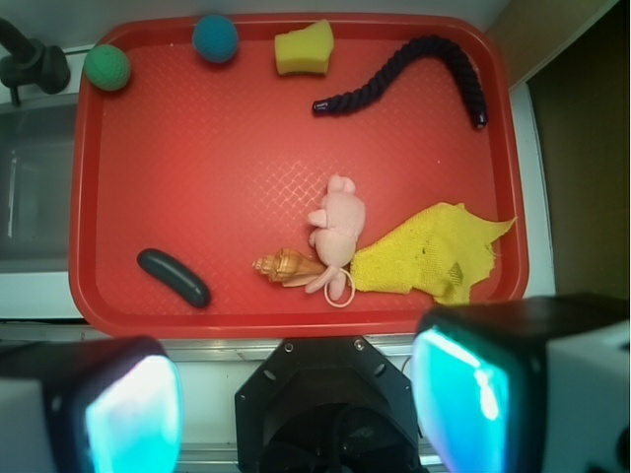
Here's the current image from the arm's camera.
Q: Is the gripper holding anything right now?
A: No, the gripper's fingers are apart with nothing between them.
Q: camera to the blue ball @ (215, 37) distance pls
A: 0.28m
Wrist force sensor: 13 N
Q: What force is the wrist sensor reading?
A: 13 N
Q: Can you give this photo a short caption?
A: Assorted small objects on a red tray
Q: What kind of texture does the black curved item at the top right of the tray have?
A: Twisted, like rope
